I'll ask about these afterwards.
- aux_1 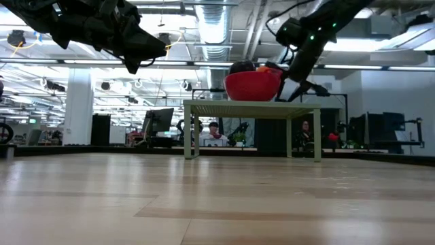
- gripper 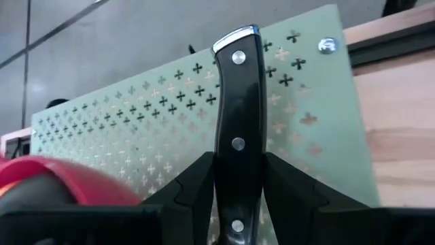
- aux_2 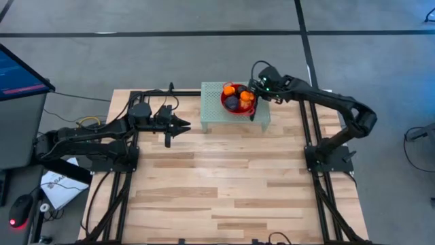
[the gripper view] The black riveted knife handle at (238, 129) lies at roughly 0.3 feet from the camera.
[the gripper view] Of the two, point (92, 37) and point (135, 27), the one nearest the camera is point (135, 27).
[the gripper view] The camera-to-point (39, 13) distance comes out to 8.1 feet.
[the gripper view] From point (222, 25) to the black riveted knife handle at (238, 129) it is 4.4 feet.
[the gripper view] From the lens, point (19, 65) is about 8.4 feet away.
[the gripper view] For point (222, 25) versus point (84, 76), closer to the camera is point (222, 25).
